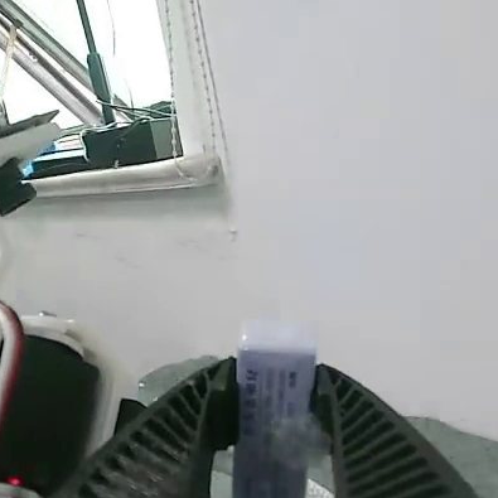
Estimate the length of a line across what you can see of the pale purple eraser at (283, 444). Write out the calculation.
Actual size ≈ 1.6 cm
Edge pixels: (237, 443), (308, 446)
Size in the image = √((308 - 237)² + (446 - 443)²) = 71 px
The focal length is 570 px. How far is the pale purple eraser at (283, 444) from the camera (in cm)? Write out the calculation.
Distance from the camera = focal length × actual size / size in the image = 570 × 1.6 / 71 = 12.8 cm
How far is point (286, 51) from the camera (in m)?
0.546
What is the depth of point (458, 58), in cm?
44.5
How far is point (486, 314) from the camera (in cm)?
49.3
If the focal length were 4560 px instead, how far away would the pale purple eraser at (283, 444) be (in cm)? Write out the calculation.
Distance from the camera = focal length × actual size / size in the image = 4560 × 1.6 / 71 = 102.8 cm
